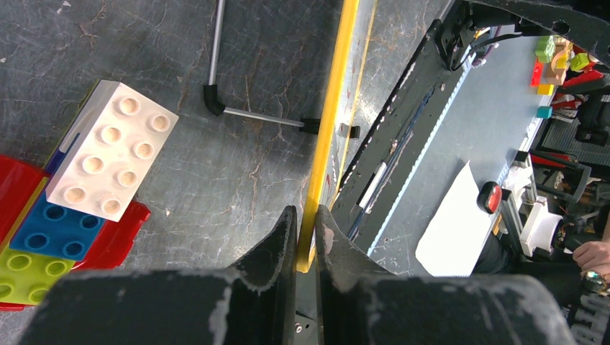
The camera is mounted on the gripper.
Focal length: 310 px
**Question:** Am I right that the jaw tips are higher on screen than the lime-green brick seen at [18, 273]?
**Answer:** Yes.

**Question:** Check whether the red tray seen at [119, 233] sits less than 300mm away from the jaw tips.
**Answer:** Yes.

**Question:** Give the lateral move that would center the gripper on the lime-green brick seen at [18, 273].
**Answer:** Left by 14.8cm.

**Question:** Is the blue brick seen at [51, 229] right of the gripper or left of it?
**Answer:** Left.

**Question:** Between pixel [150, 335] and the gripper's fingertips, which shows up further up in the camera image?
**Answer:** The gripper's fingertips.

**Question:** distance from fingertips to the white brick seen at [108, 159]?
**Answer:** 9.9cm.

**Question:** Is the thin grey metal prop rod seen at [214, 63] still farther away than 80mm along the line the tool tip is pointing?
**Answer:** Yes.

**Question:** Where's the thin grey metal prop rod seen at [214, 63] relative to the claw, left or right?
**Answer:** Left.

